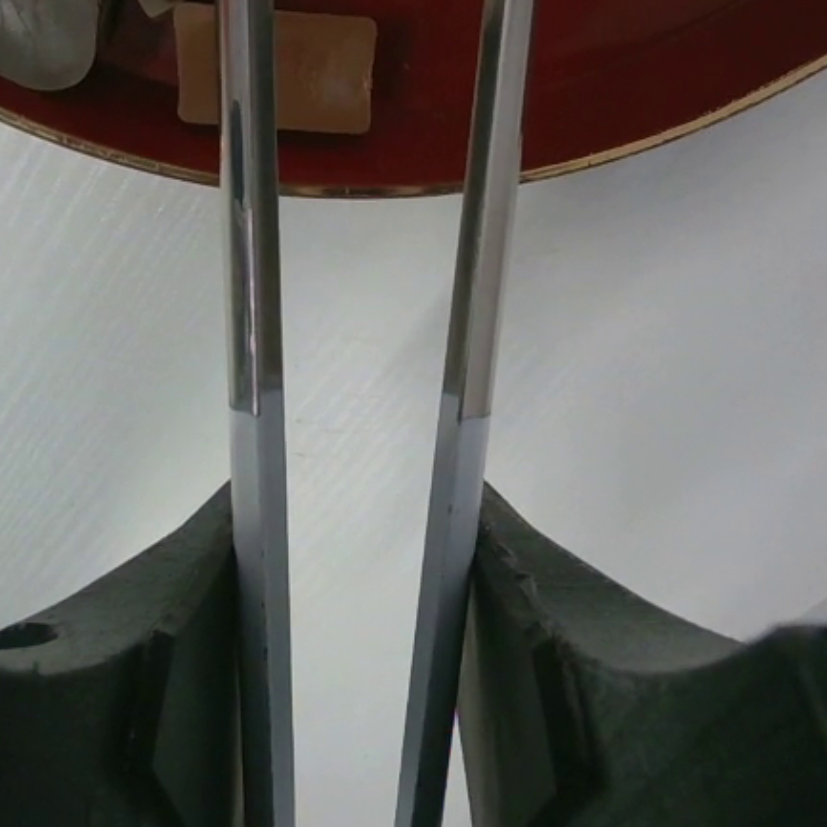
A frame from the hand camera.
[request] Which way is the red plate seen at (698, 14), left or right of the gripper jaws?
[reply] right
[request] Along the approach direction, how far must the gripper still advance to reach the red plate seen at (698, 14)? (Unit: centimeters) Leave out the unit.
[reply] 7.6
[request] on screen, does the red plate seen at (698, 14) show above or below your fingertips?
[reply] above
